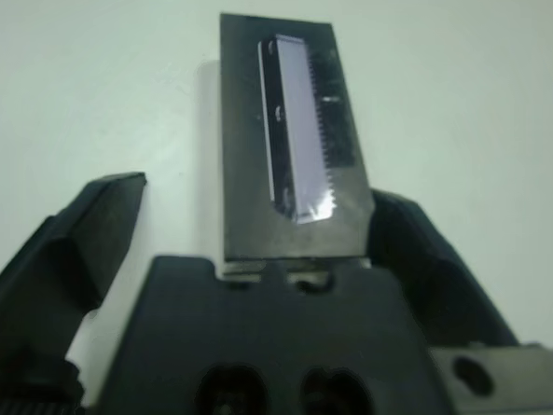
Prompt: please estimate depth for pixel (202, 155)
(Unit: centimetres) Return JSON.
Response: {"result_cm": 12.2}

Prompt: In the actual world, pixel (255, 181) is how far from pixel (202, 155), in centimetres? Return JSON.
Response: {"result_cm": 3.7}

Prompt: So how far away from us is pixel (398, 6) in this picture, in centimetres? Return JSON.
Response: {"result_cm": 19.7}

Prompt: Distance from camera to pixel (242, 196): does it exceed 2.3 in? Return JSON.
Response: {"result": true}

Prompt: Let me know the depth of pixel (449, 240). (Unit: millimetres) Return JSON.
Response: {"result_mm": 137}

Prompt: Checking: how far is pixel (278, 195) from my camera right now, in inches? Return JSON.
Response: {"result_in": 3.9}

